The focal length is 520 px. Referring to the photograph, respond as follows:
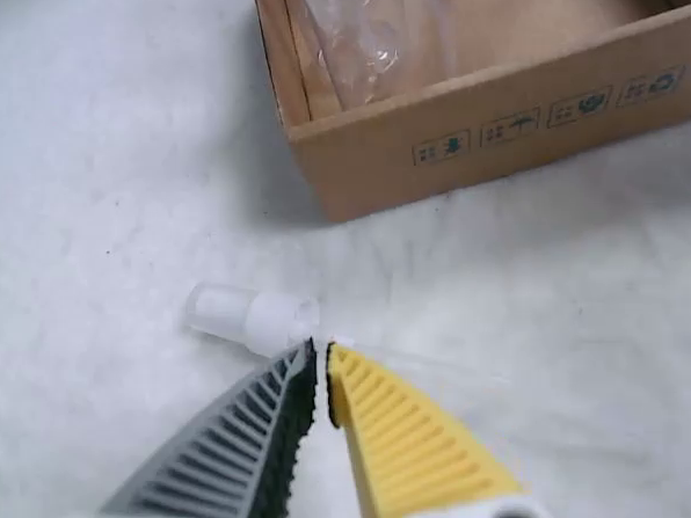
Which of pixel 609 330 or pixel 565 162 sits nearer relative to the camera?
pixel 609 330

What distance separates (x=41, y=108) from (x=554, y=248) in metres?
0.250

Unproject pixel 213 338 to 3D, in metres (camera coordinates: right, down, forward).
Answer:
(-0.048, 0.029, 0.189)

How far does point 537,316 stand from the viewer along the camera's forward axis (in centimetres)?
16.9

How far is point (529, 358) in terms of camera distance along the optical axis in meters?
0.164

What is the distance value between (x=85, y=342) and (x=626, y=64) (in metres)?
0.206

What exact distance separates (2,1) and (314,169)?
277 millimetres

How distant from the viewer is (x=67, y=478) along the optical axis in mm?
176

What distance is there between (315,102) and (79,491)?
172 millimetres

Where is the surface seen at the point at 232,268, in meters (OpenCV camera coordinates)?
(-0.043, 0.004, 0.200)

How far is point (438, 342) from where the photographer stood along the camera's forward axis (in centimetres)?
17.2

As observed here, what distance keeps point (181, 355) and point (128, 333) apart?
2.5 cm

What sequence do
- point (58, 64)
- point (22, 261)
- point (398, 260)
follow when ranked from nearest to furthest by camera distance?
point (398, 260), point (22, 261), point (58, 64)

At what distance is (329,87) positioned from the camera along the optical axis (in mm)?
230

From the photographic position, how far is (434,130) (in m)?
0.163

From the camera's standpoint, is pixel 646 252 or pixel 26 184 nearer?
pixel 646 252

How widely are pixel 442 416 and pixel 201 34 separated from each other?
0.236 m

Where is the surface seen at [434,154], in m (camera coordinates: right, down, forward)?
(0.030, -0.035, 0.174)

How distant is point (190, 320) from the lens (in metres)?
0.193

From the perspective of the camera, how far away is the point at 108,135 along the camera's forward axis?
246 mm

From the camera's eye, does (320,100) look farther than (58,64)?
No

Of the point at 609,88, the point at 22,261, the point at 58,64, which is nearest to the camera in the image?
the point at 609,88

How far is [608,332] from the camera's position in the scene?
0.534 ft
